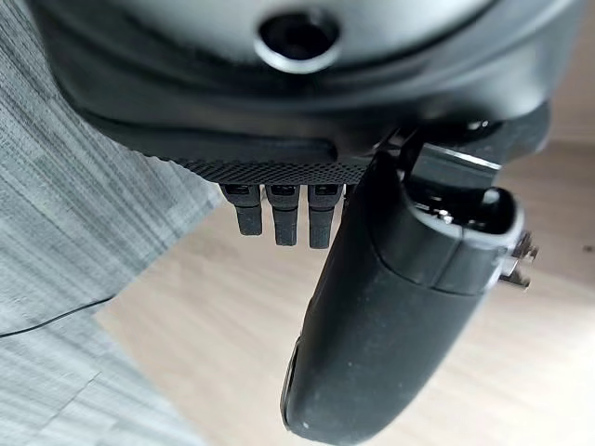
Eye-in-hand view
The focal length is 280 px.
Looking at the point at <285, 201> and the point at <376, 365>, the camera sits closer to the point at <376, 365>.
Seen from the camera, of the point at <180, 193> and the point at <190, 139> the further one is the point at <180, 193>.
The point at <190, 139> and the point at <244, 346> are 47.2 cm apart.
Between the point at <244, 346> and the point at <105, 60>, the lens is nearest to the point at <105, 60>.
